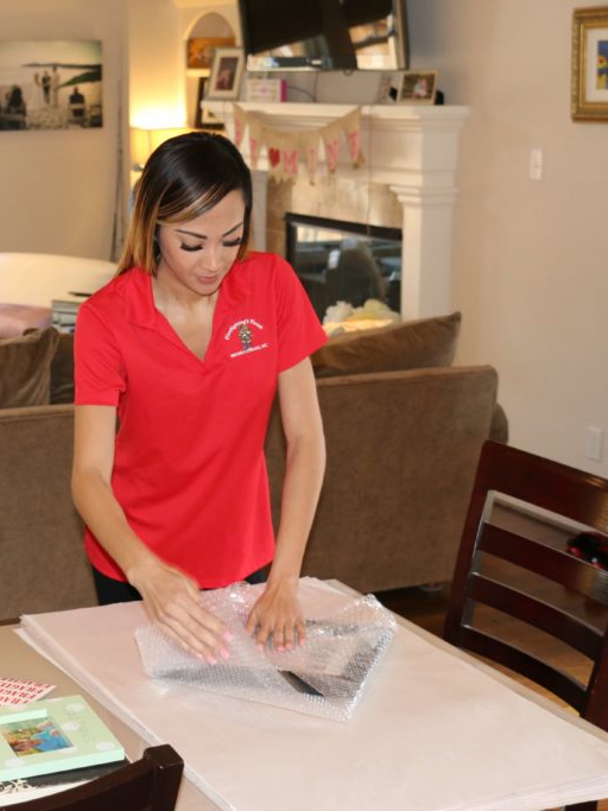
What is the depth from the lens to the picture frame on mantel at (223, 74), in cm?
680.1
